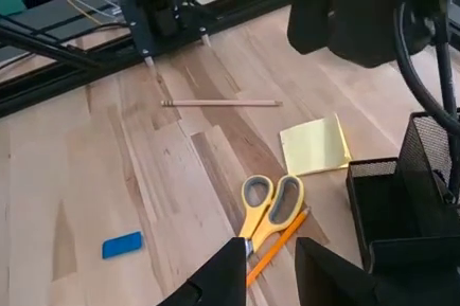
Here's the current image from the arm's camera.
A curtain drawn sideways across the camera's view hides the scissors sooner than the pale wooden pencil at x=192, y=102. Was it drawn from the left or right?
Right.
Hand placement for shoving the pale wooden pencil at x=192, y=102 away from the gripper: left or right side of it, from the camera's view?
Right.
